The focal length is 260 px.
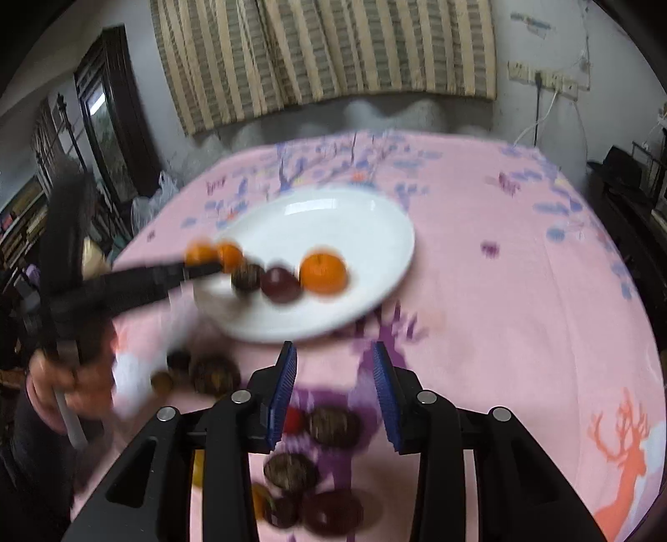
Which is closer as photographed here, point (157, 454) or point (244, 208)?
point (157, 454)

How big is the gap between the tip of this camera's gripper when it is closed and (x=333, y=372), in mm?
84

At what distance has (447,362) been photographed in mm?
190

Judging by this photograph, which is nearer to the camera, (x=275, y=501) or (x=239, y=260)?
(x=275, y=501)

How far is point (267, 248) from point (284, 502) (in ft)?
0.945

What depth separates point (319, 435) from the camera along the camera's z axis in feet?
0.505

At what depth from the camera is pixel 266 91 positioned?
2.343 feet

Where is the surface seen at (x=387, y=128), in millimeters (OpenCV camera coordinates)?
(216, -641, 900)

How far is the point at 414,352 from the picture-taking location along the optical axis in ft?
0.668

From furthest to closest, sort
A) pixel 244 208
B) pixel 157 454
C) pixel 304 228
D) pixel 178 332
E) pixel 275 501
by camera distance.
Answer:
1. pixel 244 208
2. pixel 304 228
3. pixel 178 332
4. pixel 275 501
5. pixel 157 454

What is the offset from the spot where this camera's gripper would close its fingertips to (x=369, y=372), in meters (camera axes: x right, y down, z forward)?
(0.027, 0.035, 0.070)

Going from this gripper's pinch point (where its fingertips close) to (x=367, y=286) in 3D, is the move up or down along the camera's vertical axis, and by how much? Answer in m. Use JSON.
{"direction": "up", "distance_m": 0.034}

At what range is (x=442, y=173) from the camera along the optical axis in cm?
39.7

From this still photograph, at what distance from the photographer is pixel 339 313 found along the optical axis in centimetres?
23.5

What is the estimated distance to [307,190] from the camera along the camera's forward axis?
368 mm

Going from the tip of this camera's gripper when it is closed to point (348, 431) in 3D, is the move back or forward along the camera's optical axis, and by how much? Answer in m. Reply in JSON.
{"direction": "forward", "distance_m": 0.026}

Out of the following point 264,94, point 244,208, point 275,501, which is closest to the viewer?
point 275,501

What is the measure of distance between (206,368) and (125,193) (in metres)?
1.825

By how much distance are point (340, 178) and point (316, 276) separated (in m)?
0.263

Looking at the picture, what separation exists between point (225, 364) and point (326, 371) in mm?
89

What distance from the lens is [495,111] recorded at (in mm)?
688

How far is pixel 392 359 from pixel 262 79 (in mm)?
979

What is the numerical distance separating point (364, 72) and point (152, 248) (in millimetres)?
875

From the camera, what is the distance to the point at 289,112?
3.062ft

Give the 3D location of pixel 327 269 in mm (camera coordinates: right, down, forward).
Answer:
(-7, -13, 232)

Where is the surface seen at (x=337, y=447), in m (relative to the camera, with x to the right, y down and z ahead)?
(0.002, 0.121, 0.162)

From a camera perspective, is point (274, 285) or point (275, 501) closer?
point (275, 501)
